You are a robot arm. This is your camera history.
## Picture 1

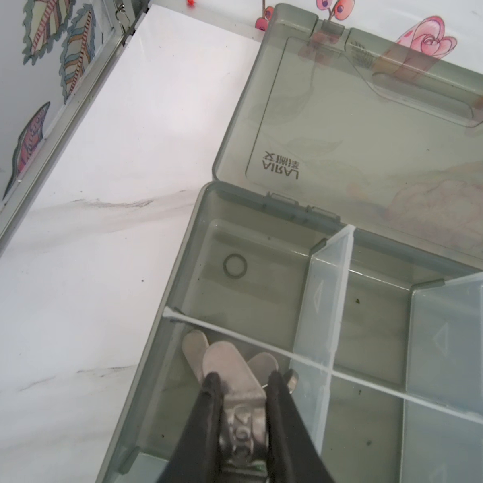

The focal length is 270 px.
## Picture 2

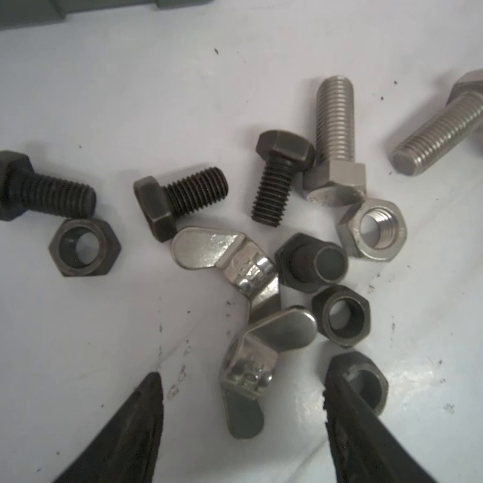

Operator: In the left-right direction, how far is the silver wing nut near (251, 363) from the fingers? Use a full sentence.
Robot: For the fingers to line up with the silver wing nut near (251, 363), the hand should shift 0.3 cm to the right.
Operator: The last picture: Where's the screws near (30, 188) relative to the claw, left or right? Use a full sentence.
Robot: Relative to the gripper, the screws near (30, 188) is on the left.
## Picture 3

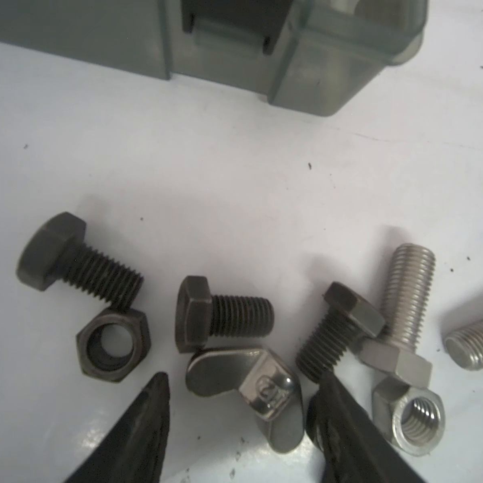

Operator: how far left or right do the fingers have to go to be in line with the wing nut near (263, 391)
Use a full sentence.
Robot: The arm's lateral step to align the jaws with the wing nut near (263, 391) is 0.7 cm to the right.
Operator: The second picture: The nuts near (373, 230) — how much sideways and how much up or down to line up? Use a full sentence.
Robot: To face the nuts near (373, 230) head-on, the hand should translate 5.9 cm to the right and 3.4 cm up.
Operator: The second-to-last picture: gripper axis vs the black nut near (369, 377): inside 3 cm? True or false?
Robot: False.
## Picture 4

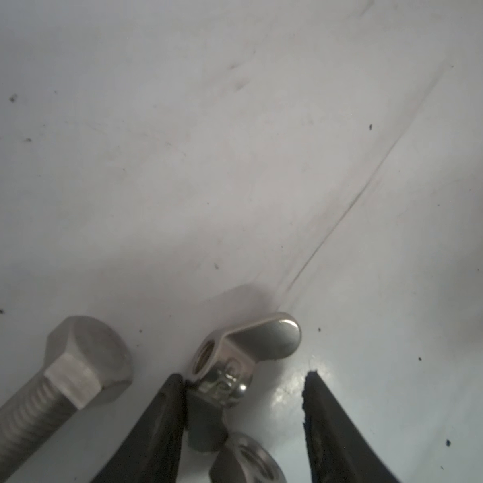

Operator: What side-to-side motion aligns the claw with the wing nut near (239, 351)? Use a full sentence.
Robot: The TCP must translate sideways to align with the wing nut near (239, 351), by 0.1 cm to the left.
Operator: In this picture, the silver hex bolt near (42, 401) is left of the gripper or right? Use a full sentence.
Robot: The lateral correction needed for the silver hex bolt near (42, 401) is to the left.
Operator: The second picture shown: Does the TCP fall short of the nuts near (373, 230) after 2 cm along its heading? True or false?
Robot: True.
